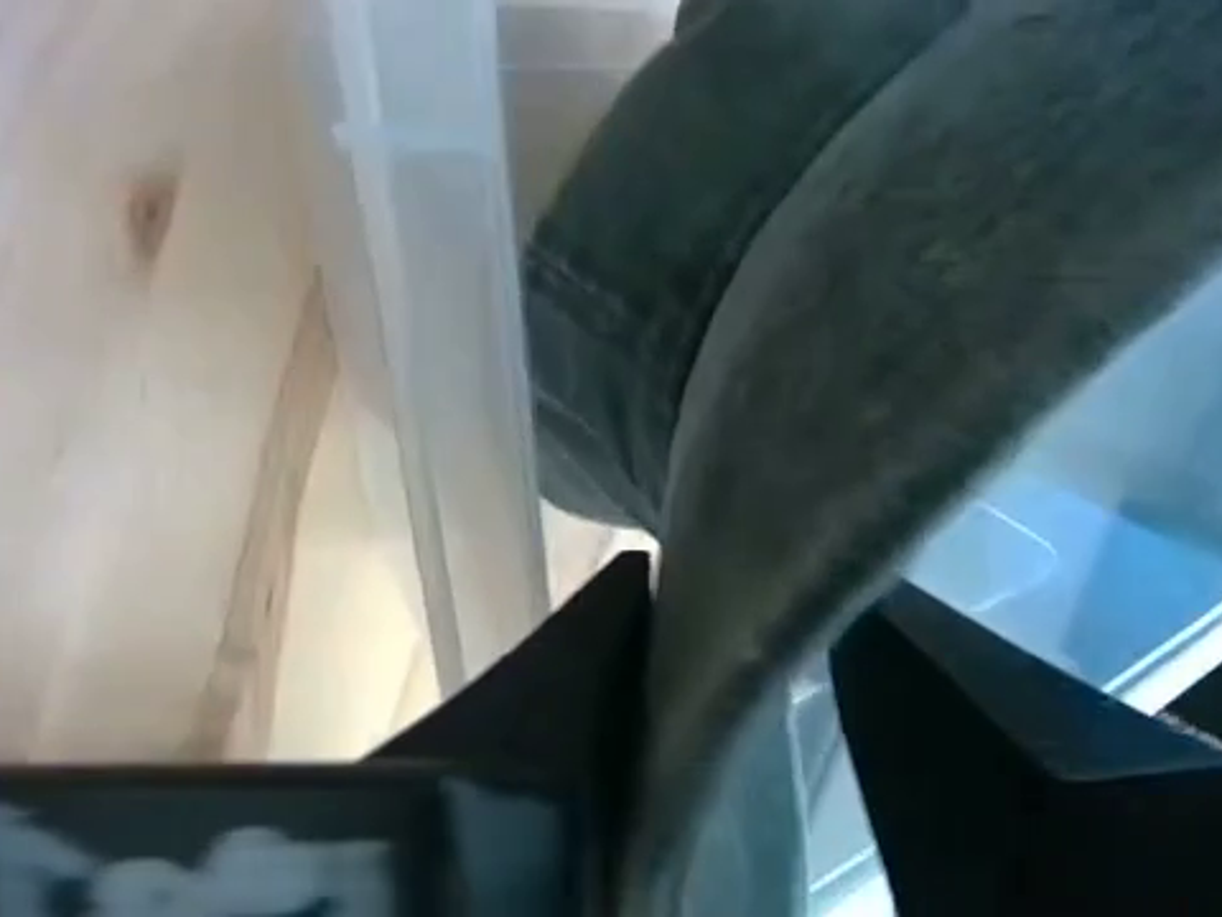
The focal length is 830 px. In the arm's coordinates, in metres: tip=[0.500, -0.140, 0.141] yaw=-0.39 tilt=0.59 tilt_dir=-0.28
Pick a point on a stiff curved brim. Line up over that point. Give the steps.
Stiff curved brim: pixel (744, 510)
Going straight down, the gripper lands at: (416, 397)
Error right in the image ≈ -0.013 m (measured parallel to the ground, though from here the point appears right of the landing spot)
Error up in the image ≈ 0.019 m (measured parallel to the ground, though from here the point appears below the landing spot)
Image right, in the arm's axes = (cos(yaw), sin(yaw)) = (cos(-0.39), sin(-0.39)) = (0.925, -0.380)
Image up, in the arm's axes = (-sin(yaw), cos(yaw)) = (0.380, 0.925)
Move = error right * image right + error up * image up = -0.013 * (0.925, -0.380) + 0.019 * (0.380, 0.925) = (-0.005, 0.023) m
Goal = tip + move = (0.500, -0.140) + (-0.005, 0.023) = (0.495, -0.117) m
Length of the move = sqrt((-0.005)^2 + 0.023^2) = 0.024 m
Lined up before the move (within 0.02 m)? 0.024 >= 0.02, so no
